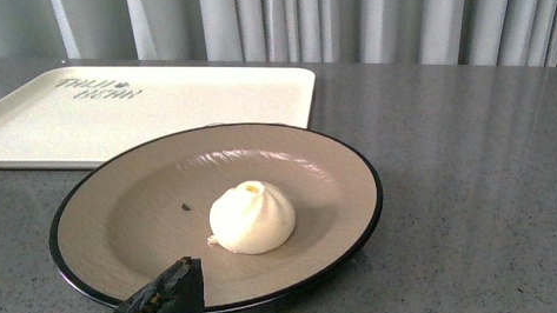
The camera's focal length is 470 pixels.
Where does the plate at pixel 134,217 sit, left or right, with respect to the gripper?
left
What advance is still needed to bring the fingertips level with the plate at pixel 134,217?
20.0 centimeters
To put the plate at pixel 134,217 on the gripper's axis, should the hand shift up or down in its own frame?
down
